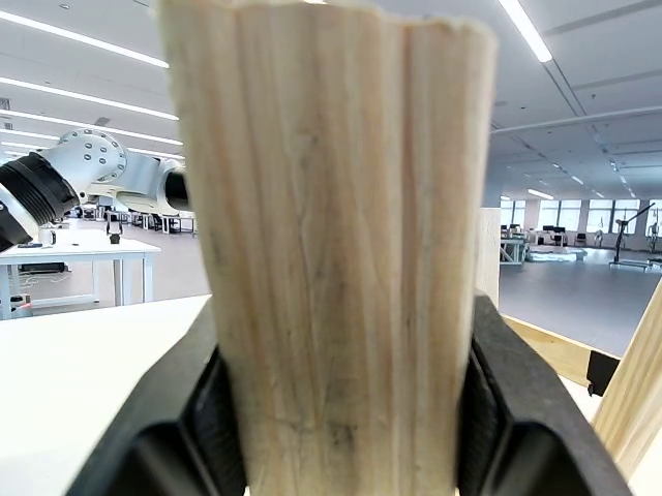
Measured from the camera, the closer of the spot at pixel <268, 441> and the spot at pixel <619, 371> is the spot at pixel <268, 441>.
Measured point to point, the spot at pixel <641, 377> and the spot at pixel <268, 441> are 0.194 metres apart.
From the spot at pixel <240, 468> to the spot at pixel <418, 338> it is 0.044 metres.
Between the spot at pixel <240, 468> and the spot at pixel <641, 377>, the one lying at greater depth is the spot at pixel <641, 377>.
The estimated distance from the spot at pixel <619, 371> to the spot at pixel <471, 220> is 0.185 metres.
